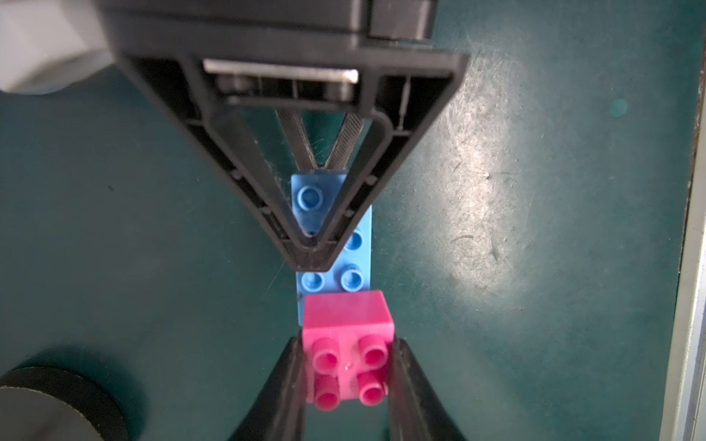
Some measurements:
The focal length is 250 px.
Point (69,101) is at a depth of 15 cm.
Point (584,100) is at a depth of 16 cm.
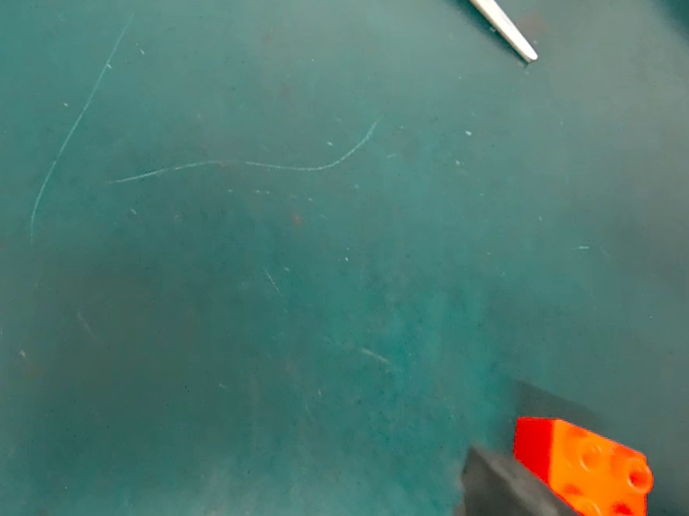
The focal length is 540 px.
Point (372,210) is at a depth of 22 cm.
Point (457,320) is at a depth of 22 cm.
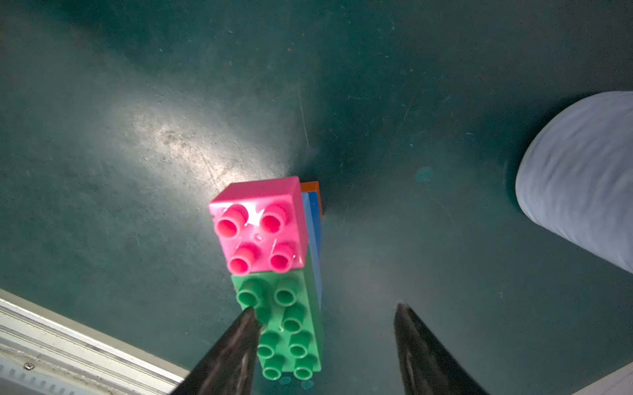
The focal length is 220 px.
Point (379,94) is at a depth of 16 cm.
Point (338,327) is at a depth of 25 cm.
